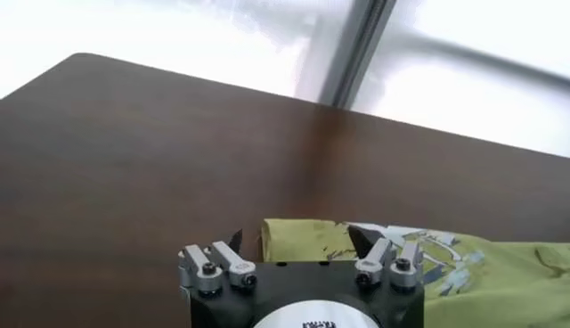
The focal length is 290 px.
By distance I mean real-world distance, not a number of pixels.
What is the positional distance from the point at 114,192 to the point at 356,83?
63.6 centimetres

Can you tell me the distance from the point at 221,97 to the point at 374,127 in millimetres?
293

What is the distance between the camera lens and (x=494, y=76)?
0.788m

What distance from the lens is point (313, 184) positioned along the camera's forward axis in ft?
1.300

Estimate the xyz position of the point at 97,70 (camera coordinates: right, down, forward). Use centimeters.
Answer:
(-31.3, -15.6, 48.0)

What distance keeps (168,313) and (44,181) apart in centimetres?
19.4

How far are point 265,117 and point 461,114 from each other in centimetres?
66.6

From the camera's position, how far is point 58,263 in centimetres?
24.0

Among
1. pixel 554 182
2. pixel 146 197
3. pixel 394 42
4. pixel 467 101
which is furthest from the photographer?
pixel 467 101

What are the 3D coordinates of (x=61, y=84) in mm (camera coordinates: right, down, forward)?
(-332, -119, 427)

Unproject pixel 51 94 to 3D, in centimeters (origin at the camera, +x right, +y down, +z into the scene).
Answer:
(-32.8, -9.9, 40.4)

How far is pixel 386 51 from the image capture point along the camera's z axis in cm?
73.9

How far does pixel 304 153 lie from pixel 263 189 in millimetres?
108

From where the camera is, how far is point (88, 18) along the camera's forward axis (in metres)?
0.620

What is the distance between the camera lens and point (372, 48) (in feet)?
2.343

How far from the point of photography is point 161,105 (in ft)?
1.469

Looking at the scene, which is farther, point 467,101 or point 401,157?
point 467,101

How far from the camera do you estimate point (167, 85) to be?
0.499 m

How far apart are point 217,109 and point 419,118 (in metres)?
0.642

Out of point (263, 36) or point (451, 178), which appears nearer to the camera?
point (451, 178)

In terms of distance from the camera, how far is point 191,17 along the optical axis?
2.094 feet

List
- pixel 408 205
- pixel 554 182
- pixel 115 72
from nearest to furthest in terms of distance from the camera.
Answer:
pixel 408 205
pixel 115 72
pixel 554 182

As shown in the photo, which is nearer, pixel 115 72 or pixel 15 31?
pixel 115 72
